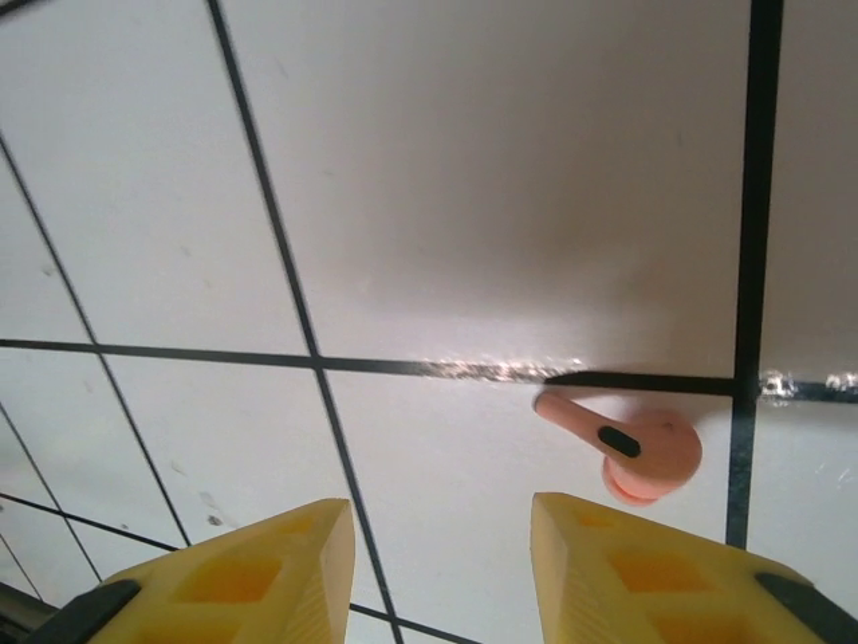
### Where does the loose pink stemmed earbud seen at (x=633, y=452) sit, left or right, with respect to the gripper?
right

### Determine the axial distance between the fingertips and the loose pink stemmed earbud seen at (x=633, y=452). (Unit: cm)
about 1.1 cm

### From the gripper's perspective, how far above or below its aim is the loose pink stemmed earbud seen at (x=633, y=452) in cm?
up 0.6 cm

